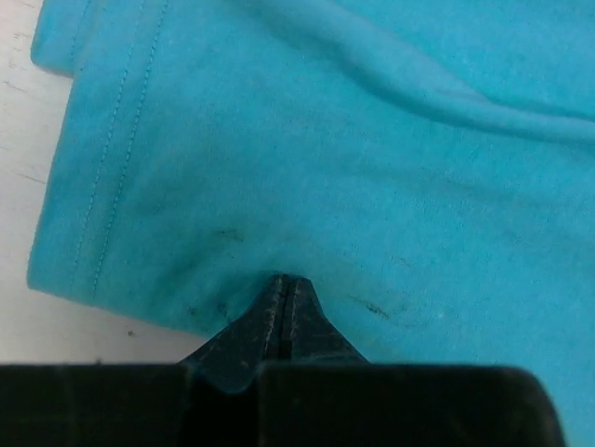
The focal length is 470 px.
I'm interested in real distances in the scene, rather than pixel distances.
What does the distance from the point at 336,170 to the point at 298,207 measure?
0.017 metres

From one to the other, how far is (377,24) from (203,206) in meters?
0.077

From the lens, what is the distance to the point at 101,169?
147 mm

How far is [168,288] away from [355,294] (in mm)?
61

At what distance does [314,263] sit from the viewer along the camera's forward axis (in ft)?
0.485

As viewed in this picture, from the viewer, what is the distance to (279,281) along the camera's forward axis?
141mm

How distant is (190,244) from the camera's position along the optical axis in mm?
149

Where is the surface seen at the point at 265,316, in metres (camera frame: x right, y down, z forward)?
(-0.007, 0.021, 0.107)

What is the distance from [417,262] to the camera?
149 mm

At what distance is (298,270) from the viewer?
0.149 metres

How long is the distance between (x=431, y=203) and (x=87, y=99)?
11.3 centimetres

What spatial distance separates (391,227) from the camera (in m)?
0.148

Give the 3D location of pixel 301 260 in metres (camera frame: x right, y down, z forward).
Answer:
(0.001, 0.012, 0.148)

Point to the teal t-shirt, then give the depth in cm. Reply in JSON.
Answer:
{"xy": [412, 125], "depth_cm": 14.6}

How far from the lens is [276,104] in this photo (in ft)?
0.475
